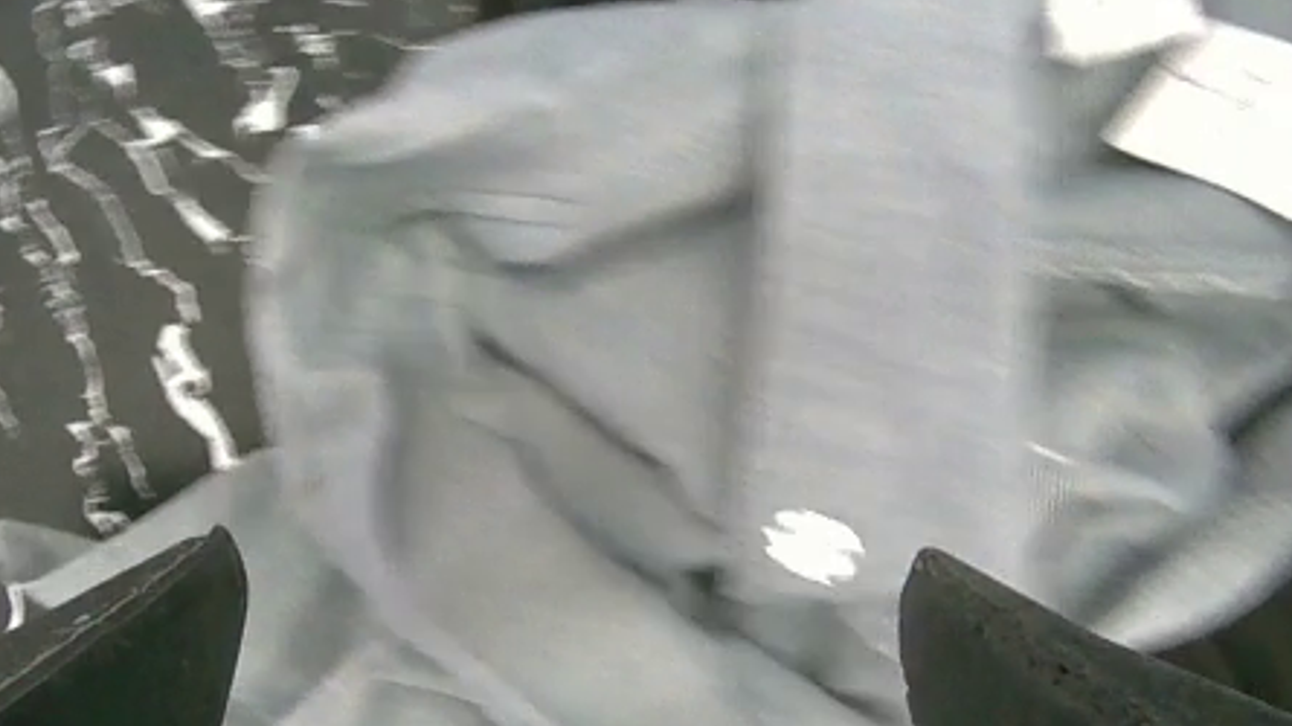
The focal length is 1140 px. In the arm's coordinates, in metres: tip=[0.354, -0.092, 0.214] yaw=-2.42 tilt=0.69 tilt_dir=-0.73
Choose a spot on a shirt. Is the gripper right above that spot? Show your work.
Shirt: pixel (828, 291)
Where the gripper would land: (612, 428)
Error right in the picture: about 0.039 m
Error up in the picture: about 0.031 m
Picture right, in the arm's axes = (cos(yaw), sin(yaw)) = (cos(-2.42), sin(-2.42)) = (-0.751, -0.661)
Picture up, in the arm's axes = (-sin(yaw), cos(yaw)) = (0.661, -0.751)
Move = error right * picture right + error up * picture up = 0.039 * (-0.751, -0.661) + 0.031 * (0.661, -0.751) = (-0.009, -0.049) m
New position = tip + move = (0.354, -0.092) + (-0.009, -0.049) = (0.345, -0.141) m
Distance to move = sqrt((-0.009)^2 + (-0.049)^2) = 0.050 m
Lined up (within 0.02 m)? 0.050 >= 0.02, so no
